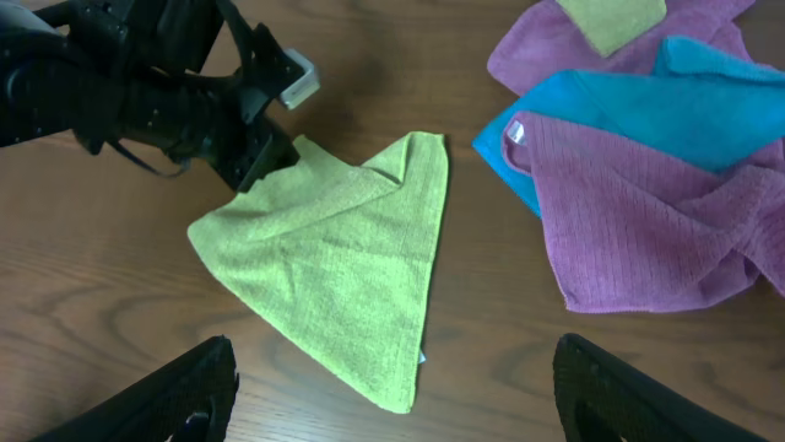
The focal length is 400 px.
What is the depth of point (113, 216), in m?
0.503
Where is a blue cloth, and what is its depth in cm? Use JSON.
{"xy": [702, 109], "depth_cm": 37.2}
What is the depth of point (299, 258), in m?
0.433
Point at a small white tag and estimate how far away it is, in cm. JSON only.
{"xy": [516, 134], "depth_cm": 42.2}
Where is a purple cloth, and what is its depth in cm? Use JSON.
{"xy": [666, 231], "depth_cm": 34.1}
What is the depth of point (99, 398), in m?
0.429
